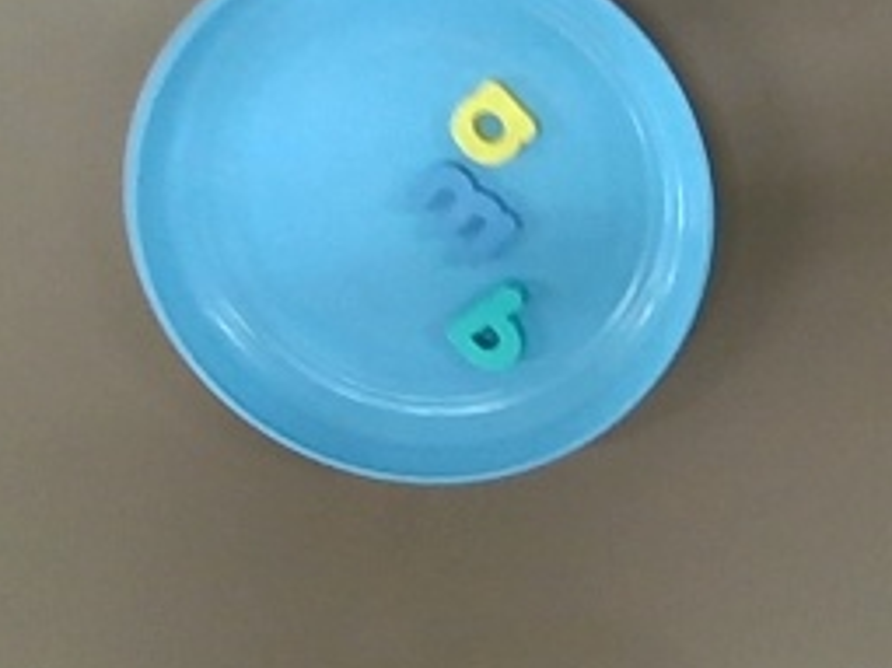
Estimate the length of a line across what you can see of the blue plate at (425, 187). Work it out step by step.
Actual size: about 19.6 cm
Edges: (127, 202), (711, 202)
Apparent size = 711 - 127 = 584 px
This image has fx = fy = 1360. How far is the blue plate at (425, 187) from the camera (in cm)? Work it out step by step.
Distance = focal length * actual size / apparent size = 1360 * 19.6 / 584 = 45.6 cm
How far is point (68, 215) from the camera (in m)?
0.487
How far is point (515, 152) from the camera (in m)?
0.462
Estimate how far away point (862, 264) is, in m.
0.476
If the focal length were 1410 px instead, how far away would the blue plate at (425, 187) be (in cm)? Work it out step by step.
Distance = focal length * actual size / apparent size = 1410 * 19.6 / 584 = 47.3 cm
